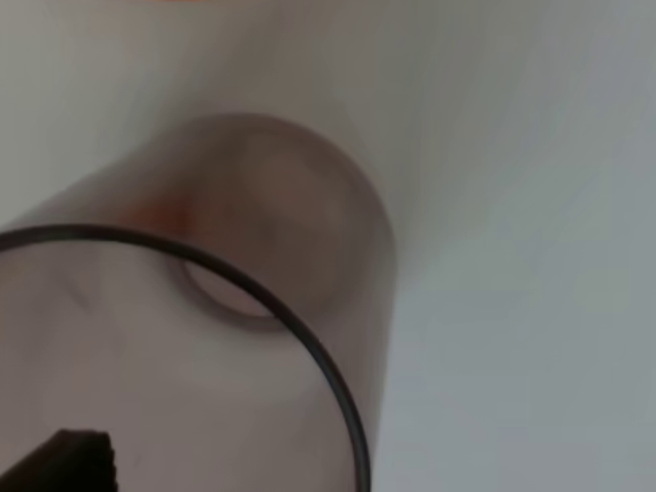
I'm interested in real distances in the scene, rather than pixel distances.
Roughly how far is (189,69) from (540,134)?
0.281ft

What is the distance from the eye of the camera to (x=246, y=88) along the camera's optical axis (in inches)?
9.21

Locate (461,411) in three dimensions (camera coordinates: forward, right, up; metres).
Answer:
(0.258, 0.036, -0.044)

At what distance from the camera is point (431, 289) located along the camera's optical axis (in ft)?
0.807

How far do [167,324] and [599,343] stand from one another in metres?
0.109

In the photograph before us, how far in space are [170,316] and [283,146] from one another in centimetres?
5.2

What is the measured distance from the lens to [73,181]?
25.3cm

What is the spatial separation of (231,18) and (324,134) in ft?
0.115

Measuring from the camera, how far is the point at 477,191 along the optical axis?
0.767 ft

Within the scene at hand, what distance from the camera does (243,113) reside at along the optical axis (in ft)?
0.776

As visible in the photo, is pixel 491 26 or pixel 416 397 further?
pixel 416 397

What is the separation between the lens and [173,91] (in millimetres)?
238

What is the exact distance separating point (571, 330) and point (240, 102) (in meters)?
0.101

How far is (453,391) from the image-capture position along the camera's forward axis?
25.6 centimetres

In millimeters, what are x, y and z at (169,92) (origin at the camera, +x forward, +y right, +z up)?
(238, -39, 37)

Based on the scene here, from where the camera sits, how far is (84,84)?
241 mm

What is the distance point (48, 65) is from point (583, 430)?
0.165 metres

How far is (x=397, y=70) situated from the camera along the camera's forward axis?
0.226 metres

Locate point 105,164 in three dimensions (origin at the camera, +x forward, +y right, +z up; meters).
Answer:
(0.248, -0.056, 0.021)
